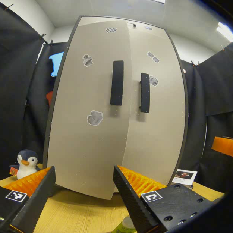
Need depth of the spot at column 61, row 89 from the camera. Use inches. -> 14.1 in
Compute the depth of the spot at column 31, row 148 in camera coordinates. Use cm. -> 85.6 cm
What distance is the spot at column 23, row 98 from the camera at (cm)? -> 77.1 cm
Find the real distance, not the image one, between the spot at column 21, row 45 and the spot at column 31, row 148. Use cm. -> 102.8 cm
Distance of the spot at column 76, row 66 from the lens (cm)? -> 35.9 cm
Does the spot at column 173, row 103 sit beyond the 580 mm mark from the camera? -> No
